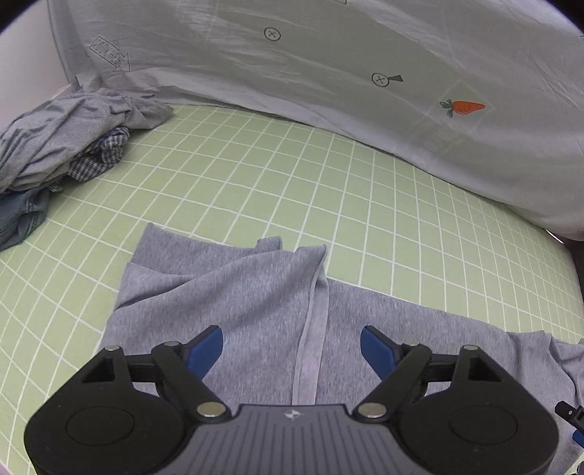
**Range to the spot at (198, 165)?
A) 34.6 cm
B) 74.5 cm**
A)

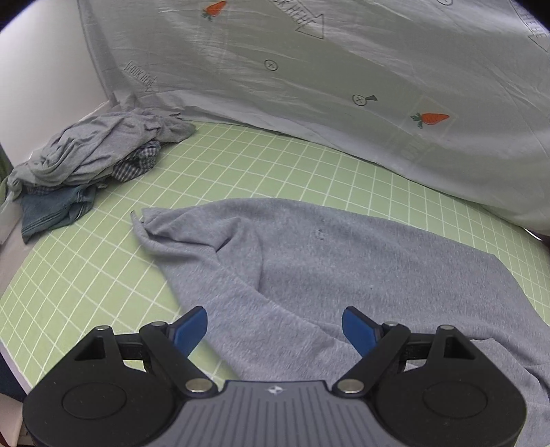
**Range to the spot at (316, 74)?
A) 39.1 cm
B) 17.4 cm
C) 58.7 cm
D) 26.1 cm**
A)

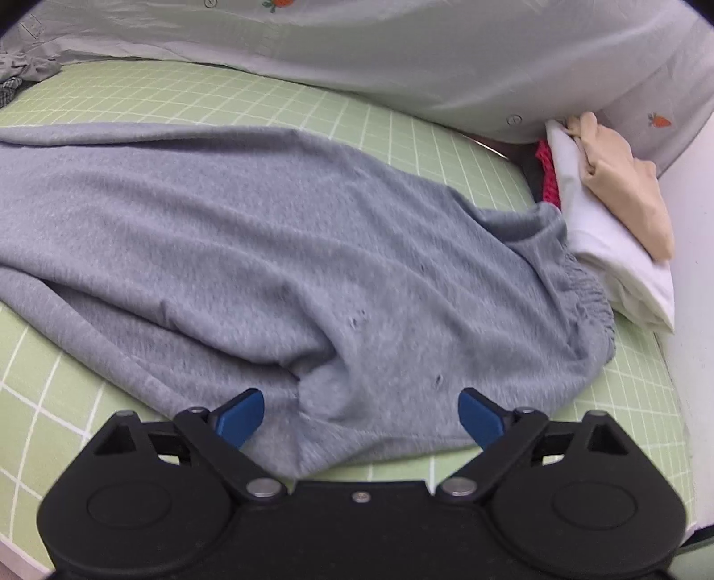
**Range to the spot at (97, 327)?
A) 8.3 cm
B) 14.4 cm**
B)

